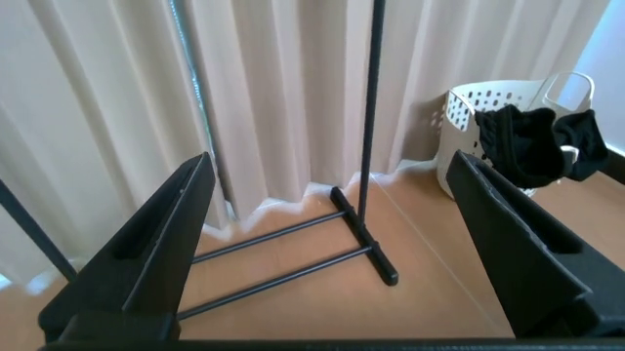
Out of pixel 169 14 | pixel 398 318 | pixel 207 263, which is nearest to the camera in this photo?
pixel 169 14

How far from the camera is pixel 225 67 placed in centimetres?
78.2

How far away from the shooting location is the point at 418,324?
32.57 inches

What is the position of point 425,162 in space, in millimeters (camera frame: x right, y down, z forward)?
(475, -53, 1315)

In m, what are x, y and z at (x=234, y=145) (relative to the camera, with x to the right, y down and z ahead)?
(-0.211, -0.083, 0.906)

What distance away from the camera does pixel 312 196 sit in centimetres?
120.7

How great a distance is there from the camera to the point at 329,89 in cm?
93.8

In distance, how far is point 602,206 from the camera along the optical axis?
1.12m

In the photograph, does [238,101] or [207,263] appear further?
[207,263]

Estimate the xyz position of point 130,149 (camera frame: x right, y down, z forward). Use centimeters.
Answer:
(-44.9, -6.4, 79.8)

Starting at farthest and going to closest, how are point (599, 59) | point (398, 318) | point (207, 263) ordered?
1. point (599, 59)
2. point (207, 263)
3. point (398, 318)

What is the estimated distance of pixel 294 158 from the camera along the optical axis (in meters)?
1.00

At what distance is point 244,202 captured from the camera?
1.04 meters

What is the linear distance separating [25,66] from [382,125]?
95.3cm

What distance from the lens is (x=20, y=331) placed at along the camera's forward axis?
0.86 metres

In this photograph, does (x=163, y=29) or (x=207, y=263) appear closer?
(x=163, y=29)

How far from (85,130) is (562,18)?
1497 millimetres

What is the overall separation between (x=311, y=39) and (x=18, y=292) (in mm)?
1144

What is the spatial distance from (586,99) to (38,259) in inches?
68.07

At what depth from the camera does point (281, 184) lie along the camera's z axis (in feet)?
3.56

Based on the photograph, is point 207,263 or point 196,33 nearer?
point 196,33

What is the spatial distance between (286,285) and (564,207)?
101.0 cm

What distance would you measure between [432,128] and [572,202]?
22.14 inches
